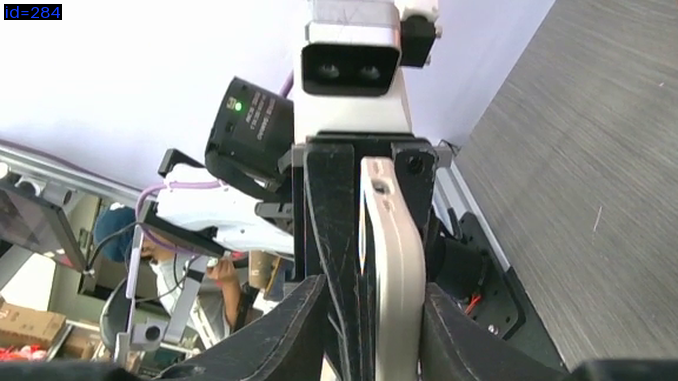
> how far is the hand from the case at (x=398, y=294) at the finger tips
roughly 1.4 inches
